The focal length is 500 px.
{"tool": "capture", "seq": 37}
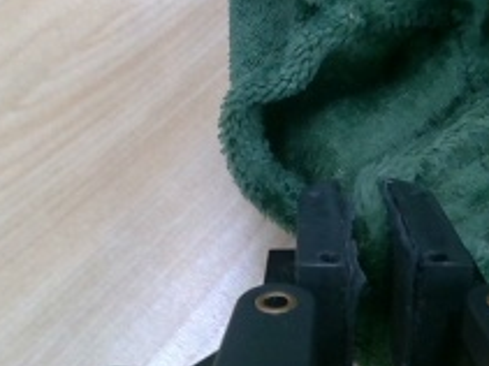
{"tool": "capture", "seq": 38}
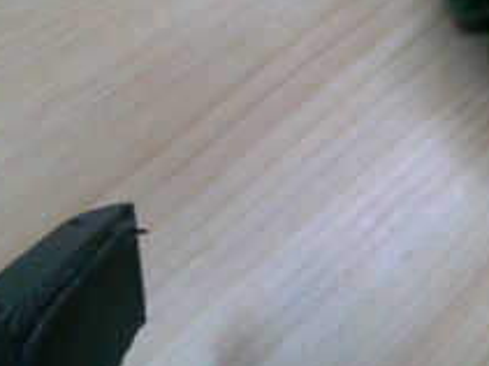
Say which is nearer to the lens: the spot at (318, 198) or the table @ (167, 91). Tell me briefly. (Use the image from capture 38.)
The spot at (318, 198), I think.
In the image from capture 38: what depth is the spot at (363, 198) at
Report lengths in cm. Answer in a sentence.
That's 15.6 centimeters.
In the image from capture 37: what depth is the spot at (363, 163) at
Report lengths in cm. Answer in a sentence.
Its depth is about 10.2 centimeters.
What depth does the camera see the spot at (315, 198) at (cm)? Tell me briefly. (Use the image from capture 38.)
Looks like 15.9 centimeters.
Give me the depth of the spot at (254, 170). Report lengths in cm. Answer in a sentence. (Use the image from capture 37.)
It's about 10.1 centimeters away.
